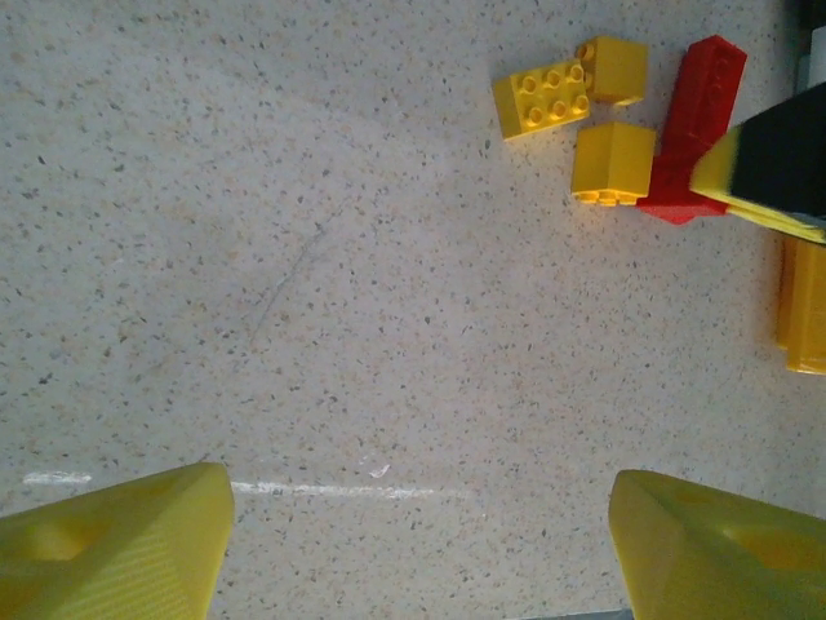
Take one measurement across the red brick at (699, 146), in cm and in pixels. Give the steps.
Actual size ≈ 11.4 cm
Opposite edges: (675, 223), (732, 44)
Size in pixels = √((732 − 675)² + (223 − 44)²) = 188 px
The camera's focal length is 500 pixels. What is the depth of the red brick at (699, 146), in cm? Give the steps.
Distance = focal length × actual size ÷ size in pixels = 500 × 11.4 ÷ 188 = 30.3 cm
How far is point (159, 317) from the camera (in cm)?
23.3
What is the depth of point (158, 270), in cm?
23.0
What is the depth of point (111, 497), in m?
0.075
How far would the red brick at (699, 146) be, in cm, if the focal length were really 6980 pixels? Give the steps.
Distance = focal length × actual size ÷ size in pixels = 6980 × 11.4 ÷ 188 = 423.3 cm
